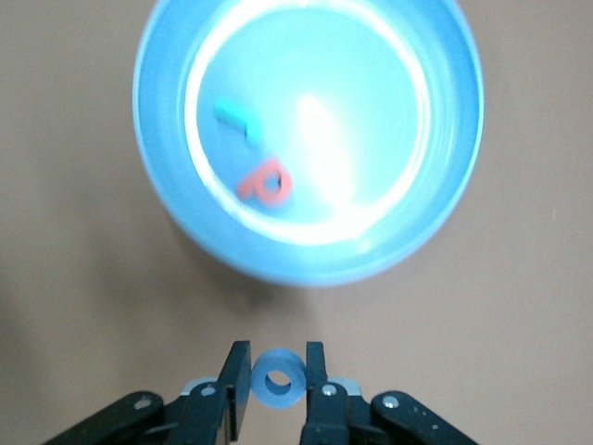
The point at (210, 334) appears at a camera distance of 23.4 cm.
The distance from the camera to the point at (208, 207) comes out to 21.3 cm.
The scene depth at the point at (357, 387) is 14.3 cm.
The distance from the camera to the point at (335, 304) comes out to 24.0 cm.
